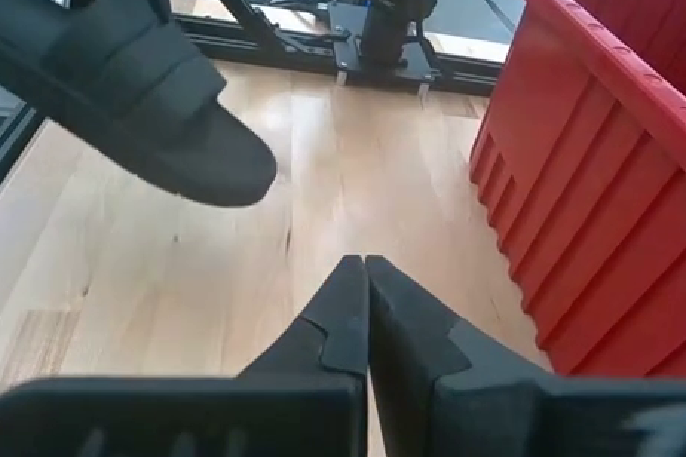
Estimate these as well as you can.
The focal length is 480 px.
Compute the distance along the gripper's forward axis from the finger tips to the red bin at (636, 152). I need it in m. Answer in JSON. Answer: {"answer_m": 0.162}
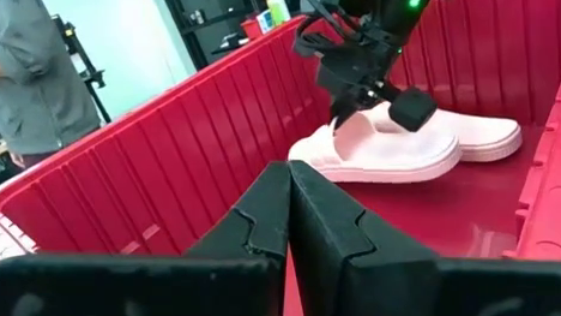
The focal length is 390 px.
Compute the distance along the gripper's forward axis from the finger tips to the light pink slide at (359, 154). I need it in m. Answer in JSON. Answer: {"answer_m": 0.367}
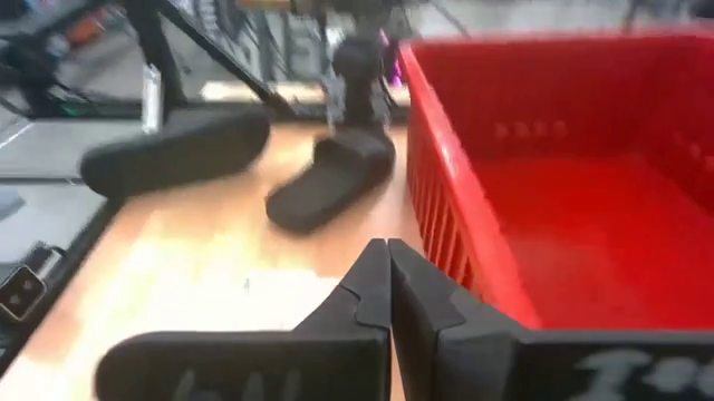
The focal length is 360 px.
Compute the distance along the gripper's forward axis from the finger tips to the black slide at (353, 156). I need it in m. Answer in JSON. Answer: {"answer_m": 0.431}
